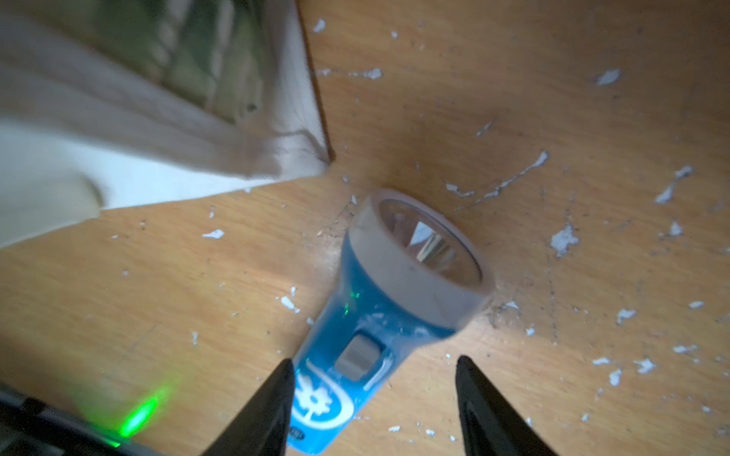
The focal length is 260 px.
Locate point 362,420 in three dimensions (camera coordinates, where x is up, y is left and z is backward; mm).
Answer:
(-102, 2, -144)

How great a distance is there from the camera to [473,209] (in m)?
0.101

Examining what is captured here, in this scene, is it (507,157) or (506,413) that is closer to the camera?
(506,413)

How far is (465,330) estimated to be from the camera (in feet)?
0.384

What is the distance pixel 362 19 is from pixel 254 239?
0.095 metres

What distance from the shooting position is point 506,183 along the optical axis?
96 mm

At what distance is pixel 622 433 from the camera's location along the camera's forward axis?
0.393ft

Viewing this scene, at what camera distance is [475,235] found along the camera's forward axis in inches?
4.09

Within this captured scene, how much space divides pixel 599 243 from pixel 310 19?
132 millimetres

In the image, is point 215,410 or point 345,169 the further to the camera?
point 215,410

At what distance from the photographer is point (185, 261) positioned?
132 millimetres

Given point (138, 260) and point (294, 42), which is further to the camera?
point (138, 260)

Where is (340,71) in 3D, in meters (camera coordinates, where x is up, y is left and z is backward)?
(0.054, 0.009, -0.094)

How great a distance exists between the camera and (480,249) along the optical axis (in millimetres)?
105

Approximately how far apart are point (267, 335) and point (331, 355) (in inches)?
2.55

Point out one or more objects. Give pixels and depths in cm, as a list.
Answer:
- blue flashlight (394, 304): 6.4 cm
- bench (159, 296): 14.3 cm

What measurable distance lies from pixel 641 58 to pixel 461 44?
0.056m

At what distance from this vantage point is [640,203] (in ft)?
0.300
